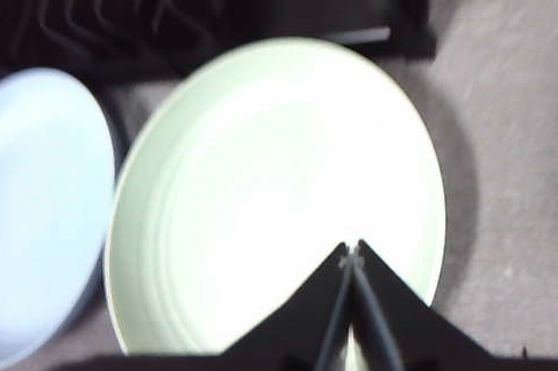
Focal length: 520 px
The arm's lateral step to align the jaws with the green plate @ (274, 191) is 4.4 cm left.
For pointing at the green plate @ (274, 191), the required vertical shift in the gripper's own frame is down.
